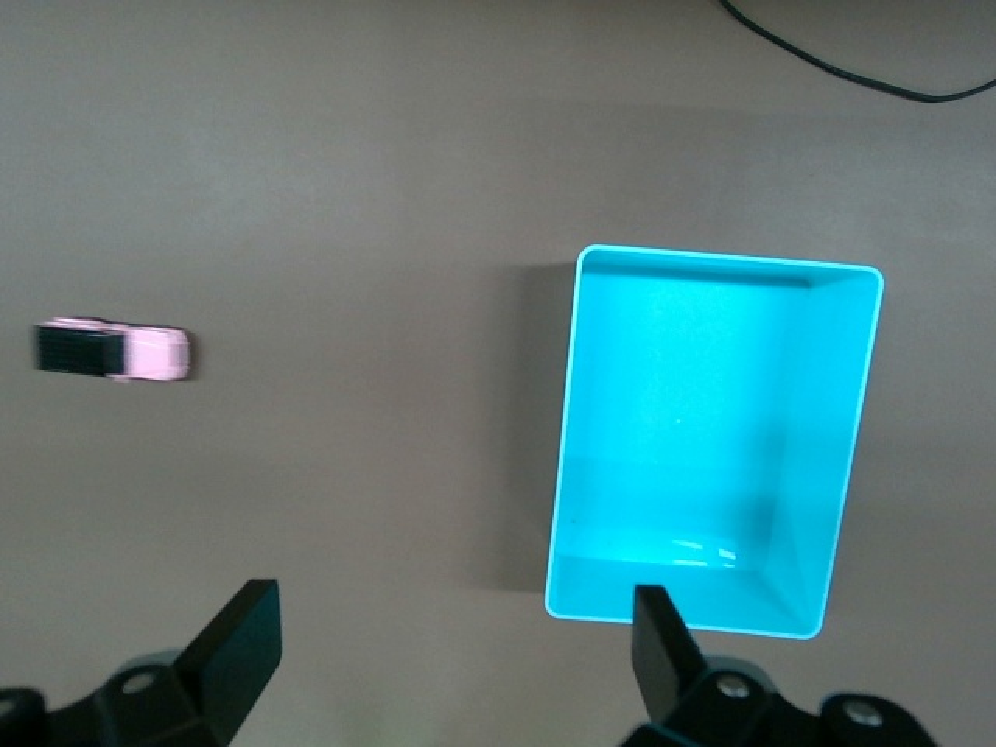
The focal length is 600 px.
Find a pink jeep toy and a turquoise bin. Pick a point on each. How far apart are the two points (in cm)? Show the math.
Pink jeep toy: at (112, 350), depth ≈ 54.6 cm
Turquoise bin: at (833, 452), depth ≈ 49.1 cm
Offset in the image plane ≈ 63.3 cm
Depth offset = 54.6 - 49.1 = 5.5 cm
Distance = √(offset in the image plane² + depth offset²) = √(63.3² + 5.5²) = 63.5 cm
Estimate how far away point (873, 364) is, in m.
0.545
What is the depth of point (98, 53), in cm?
53.0
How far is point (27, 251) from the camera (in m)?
0.562
